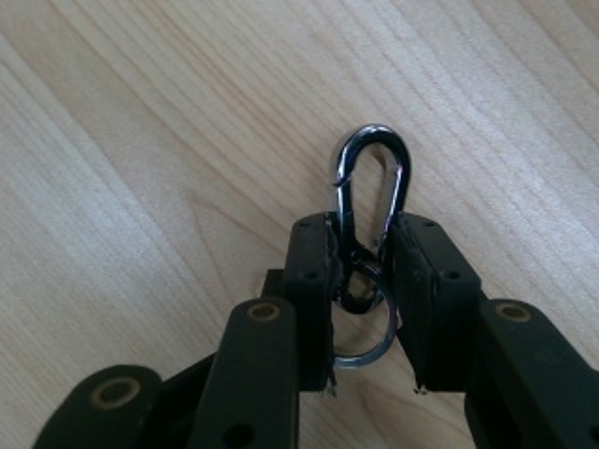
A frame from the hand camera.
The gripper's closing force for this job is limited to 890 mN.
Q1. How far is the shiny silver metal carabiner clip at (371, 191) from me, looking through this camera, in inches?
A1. Around 4.2 in.

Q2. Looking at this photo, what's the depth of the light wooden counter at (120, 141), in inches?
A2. It's about 4.8 in away.

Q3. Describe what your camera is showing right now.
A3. My black gripper fingers are closed around a shiny metal carabiner clip that has a ring attached to it. Behind it is a light wood-grain surface, with nothing else on the part in view.

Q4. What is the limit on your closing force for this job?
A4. My closing force is limited to 890 mN.

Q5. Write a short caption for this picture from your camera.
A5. Gripper holding a carabiner with a ring

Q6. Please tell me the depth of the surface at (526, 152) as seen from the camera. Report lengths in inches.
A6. Close to 4.1 in.

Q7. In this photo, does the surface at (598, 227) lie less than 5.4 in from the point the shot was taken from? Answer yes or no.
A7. yes

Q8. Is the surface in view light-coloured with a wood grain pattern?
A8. Yes, the surface is pale with a visible wood grain.

